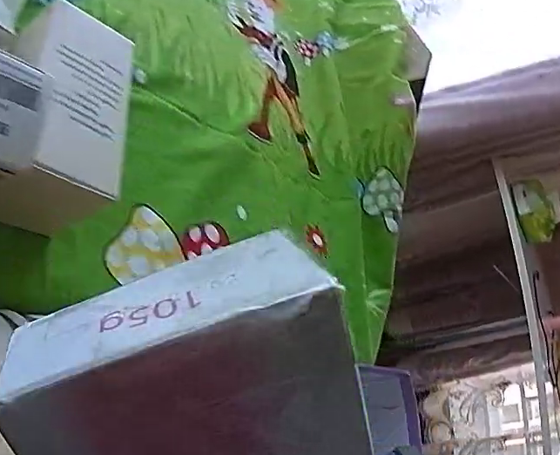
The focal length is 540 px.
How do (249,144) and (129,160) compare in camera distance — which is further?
(249,144)

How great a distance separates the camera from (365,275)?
54.2 centimetres

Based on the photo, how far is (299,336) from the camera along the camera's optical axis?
0.091 metres

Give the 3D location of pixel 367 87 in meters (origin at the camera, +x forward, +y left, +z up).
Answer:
(0.596, -0.101, 0.161)

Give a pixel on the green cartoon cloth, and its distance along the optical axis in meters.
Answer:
[229, 71], 0.443 meters

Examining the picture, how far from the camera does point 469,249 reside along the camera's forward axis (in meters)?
1.802

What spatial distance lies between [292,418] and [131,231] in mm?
217

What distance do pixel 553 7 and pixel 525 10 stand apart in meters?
0.069

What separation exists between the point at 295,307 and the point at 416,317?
6.035ft

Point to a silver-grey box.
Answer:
(194, 445)

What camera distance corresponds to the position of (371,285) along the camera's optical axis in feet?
1.790

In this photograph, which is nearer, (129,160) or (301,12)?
(129,160)

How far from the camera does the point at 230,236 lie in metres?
0.369

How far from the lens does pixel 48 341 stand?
0.312 feet

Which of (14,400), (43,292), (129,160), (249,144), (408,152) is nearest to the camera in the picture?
(14,400)

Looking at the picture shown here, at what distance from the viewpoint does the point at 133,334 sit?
8.9 centimetres

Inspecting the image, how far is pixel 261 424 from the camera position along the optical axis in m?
0.093

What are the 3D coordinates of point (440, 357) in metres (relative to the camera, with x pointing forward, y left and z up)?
(1.784, -0.568, -0.438)

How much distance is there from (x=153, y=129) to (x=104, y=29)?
98 mm
